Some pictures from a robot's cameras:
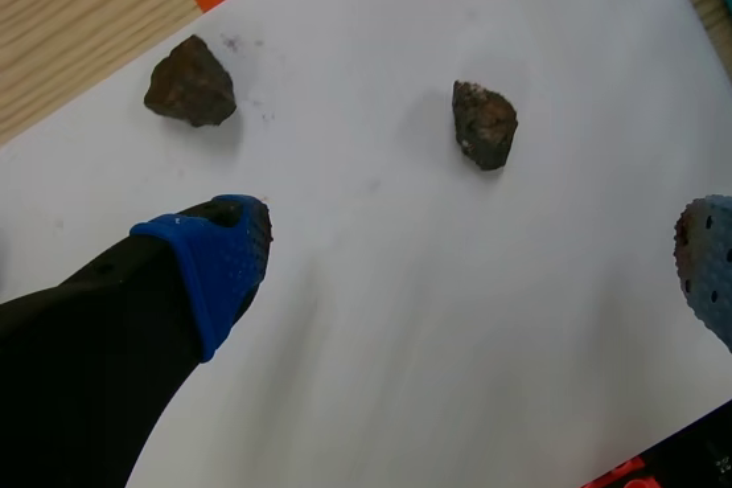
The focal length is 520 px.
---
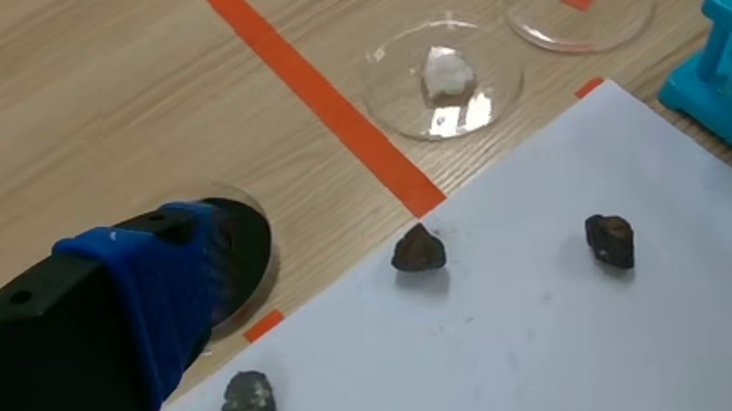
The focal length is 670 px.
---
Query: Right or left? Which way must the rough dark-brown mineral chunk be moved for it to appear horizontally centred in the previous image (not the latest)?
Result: right
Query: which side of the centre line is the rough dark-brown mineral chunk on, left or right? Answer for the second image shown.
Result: right
